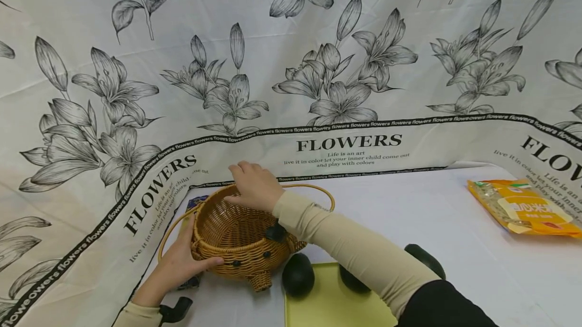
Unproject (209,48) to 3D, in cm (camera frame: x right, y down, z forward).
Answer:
(-18.1, -28.5, 50.1)

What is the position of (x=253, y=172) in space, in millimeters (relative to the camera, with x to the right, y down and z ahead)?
(-72, 19, 429)

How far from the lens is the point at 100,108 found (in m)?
0.448

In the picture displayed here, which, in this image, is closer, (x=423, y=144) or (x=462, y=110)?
(x=462, y=110)

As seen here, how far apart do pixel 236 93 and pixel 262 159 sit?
24.4 cm

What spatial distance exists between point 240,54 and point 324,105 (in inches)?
9.59

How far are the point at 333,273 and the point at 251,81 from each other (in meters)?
0.514

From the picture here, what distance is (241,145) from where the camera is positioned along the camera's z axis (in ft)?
2.236

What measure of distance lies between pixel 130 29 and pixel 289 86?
353 mm

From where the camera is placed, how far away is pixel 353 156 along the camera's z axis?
71.2 centimetres

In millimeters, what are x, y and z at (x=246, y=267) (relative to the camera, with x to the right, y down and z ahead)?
(-84, 215, 425)

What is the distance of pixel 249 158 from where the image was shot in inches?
27.88

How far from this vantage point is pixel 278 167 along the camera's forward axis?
742 mm

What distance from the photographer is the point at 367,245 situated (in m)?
0.307

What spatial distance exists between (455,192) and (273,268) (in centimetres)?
54.5

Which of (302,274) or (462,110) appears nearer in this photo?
(302,274)

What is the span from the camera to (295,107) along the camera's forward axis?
61.2cm

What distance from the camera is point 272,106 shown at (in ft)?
2.006

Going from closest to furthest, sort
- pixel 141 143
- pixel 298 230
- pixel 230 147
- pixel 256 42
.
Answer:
pixel 298 230 → pixel 256 42 → pixel 141 143 → pixel 230 147

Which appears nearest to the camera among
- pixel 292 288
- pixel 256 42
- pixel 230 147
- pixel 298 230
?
pixel 298 230

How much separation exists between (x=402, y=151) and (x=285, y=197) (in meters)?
0.495

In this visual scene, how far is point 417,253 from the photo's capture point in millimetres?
458

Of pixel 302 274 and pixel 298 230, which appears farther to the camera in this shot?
pixel 302 274
